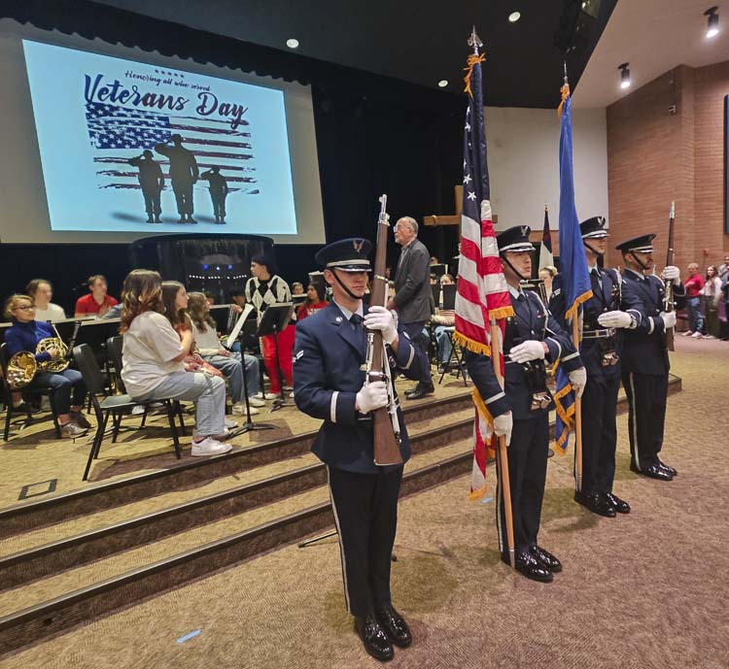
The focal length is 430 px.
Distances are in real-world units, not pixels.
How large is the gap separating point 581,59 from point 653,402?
28.6ft

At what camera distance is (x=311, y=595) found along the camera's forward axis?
2.36 metres

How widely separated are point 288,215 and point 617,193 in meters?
9.13

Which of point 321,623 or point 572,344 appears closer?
point 321,623

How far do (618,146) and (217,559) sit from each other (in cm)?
1345

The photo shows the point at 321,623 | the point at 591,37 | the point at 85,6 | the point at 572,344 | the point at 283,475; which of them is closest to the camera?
the point at 321,623

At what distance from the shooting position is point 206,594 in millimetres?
2438

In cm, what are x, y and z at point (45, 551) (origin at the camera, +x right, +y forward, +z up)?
(-185, 250, -126)

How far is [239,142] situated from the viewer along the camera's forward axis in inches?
306

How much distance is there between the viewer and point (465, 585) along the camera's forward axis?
7.80ft

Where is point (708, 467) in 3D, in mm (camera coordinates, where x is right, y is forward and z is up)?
(2874, 3605, -1114)

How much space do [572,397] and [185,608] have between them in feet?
8.92

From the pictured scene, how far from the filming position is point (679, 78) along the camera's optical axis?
9.91 meters

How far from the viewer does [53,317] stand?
17.9ft

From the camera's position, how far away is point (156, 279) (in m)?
3.46

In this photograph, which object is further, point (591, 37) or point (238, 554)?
point (591, 37)

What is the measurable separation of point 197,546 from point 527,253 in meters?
2.65

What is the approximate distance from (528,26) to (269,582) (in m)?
9.25

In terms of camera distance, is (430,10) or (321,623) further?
(430,10)

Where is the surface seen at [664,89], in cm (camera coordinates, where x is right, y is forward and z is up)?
(715, 1028, 584)

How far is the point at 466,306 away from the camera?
7.73 ft

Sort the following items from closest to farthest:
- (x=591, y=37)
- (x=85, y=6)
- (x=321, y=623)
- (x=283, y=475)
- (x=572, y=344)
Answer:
(x=321, y=623) → (x=572, y=344) → (x=283, y=475) → (x=85, y=6) → (x=591, y=37)

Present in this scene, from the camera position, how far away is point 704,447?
13.1ft
